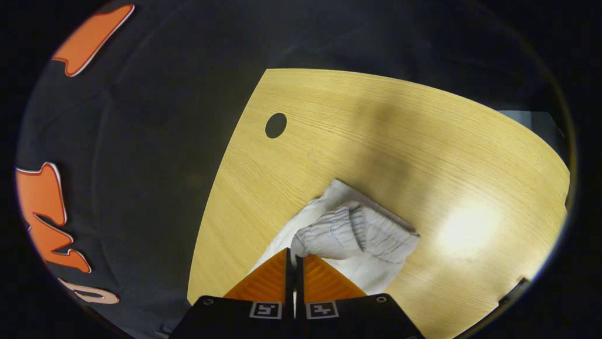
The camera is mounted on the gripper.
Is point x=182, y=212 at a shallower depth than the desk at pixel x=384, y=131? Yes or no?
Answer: No
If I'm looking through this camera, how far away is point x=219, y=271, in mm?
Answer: Looks like 369 millimeters.
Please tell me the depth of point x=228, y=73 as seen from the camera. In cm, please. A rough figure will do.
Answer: 33 centimeters, roughly.
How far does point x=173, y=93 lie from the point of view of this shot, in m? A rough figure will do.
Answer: About 0.26 meters.
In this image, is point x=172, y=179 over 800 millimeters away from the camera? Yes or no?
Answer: No
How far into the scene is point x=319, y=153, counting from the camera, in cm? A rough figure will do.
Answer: 28 centimeters.
